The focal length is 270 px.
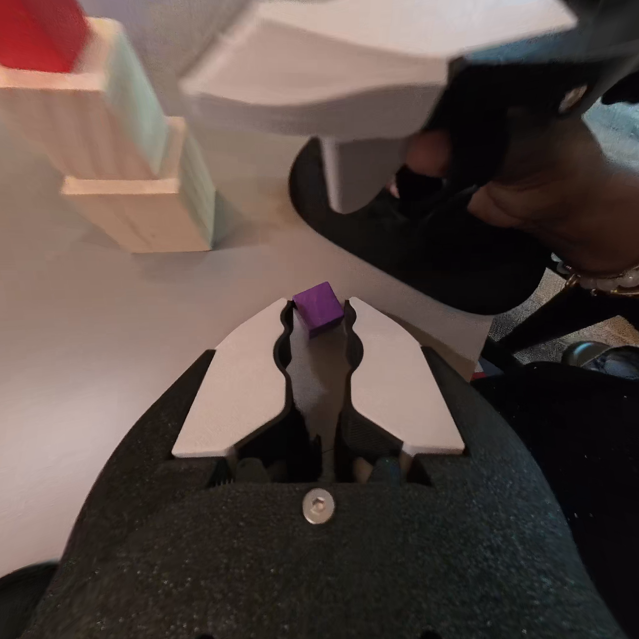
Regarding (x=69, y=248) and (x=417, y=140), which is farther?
(x=69, y=248)

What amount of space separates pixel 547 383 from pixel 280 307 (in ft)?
0.777

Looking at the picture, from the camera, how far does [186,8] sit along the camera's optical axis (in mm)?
248

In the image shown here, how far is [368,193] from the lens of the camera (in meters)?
0.100

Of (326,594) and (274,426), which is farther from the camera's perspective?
(274,426)

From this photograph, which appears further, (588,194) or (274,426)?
(588,194)

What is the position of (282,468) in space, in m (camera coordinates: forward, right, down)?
(0.141, -0.019, 0.078)

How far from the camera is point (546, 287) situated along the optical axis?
39.64 inches

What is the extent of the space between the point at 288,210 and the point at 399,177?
0.304ft

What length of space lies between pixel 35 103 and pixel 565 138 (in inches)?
7.78

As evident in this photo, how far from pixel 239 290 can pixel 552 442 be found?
0.223 metres

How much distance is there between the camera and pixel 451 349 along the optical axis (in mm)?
167

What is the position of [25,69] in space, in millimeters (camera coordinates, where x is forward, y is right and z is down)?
(92, -101, -85)

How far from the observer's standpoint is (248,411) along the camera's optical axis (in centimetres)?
7.3

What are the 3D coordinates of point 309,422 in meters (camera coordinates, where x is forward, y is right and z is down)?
(0.149, -0.005, 0.057)

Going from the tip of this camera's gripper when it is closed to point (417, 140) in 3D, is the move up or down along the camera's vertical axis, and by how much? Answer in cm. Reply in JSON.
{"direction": "up", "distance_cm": 4.8}

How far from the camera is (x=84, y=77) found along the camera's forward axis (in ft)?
0.305

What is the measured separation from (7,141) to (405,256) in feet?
0.945

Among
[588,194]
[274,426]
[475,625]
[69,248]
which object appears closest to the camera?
[475,625]

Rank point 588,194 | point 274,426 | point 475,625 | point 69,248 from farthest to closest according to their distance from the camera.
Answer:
point 69,248 → point 588,194 → point 274,426 → point 475,625

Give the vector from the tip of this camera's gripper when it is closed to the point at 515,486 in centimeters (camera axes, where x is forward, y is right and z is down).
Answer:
(-8.9, 4.1, 4.3)

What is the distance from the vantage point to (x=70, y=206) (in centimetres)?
17.8

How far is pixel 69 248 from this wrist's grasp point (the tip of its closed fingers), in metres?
0.164

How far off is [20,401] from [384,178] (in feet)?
0.683

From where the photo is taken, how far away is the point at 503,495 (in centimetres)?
5.4

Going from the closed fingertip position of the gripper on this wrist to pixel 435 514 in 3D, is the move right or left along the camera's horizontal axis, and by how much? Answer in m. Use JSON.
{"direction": "right", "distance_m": 0.021}

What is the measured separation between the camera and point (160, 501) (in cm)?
5.4
